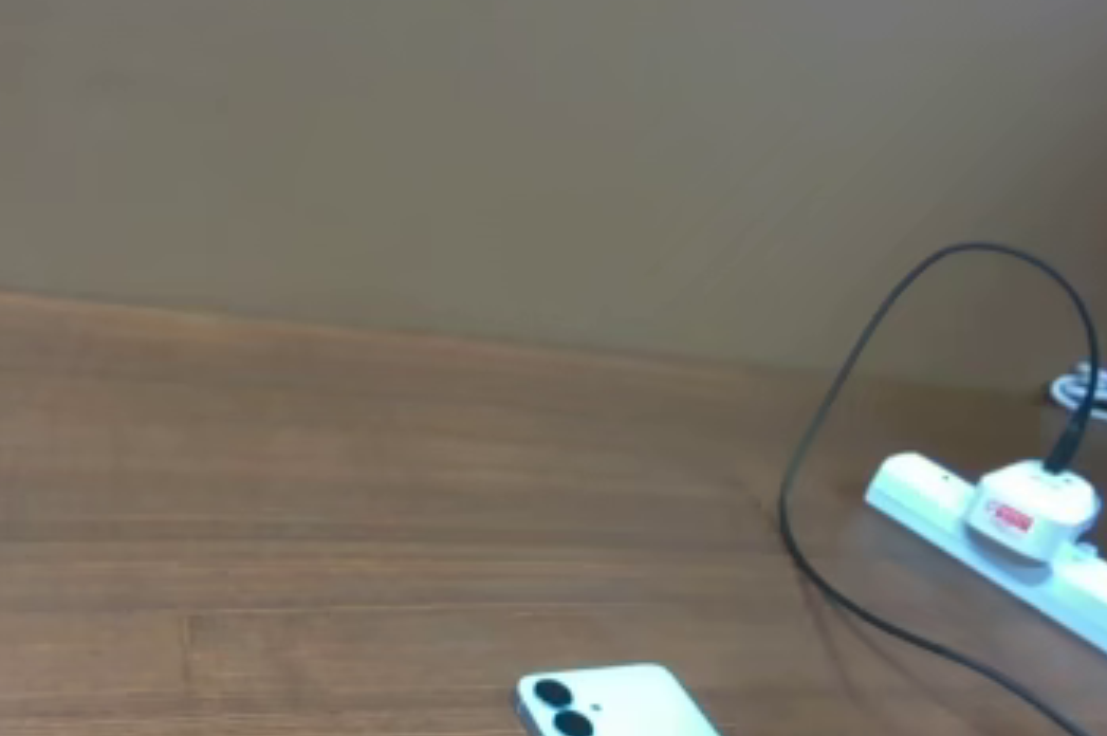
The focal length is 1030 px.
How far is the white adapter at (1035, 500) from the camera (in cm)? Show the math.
True size: about 4.3 cm
Endpoints: (1011, 549), (1048, 475)
Size in pixels = sqrt((1048 - 1011)^2 + (549 - 475)^2) = 83 px
Depth = focal length * true size / size in pixels = 1030 * 4.3 / 83 = 53.4 cm
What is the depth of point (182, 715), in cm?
33.3
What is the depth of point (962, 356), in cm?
80.1
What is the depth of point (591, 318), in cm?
69.3
